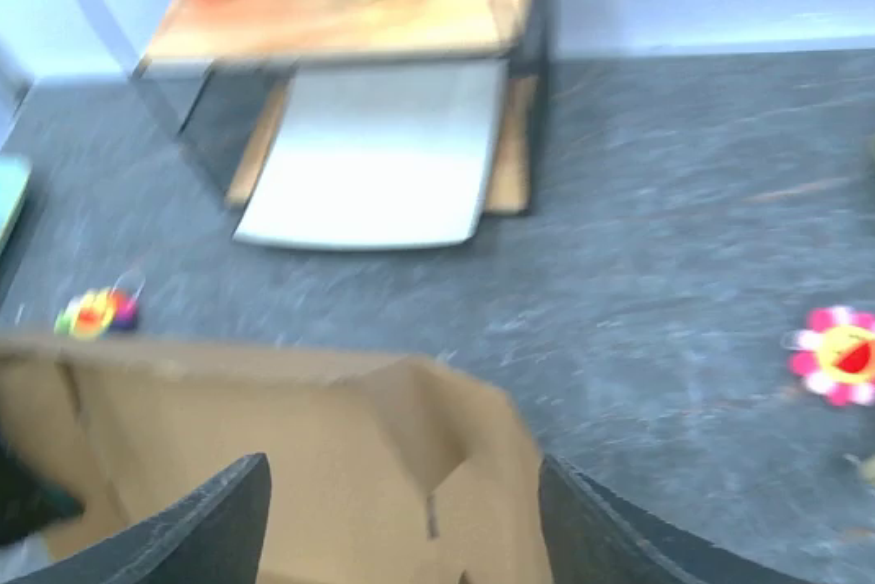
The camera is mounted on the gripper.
Q1. left or right of the jaws: the rainbow plush flower at pixel (x=848, y=359)
[A] left
[B] right
A1. B

Q2. How far is the fingertip position from the paper box at pixel (x=404, y=525)?
[A] 408 millimetres
[B] 1057 millimetres
[C] 253 millimetres
[D] 656 millimetres
A2. C

Q3. Is the rainbow plush flower at pixel (x=848, y=359) beyond where the jaws end up after a 100 millimetres advance along their pointing direction?
[A] Yes
[B] No
A3. A

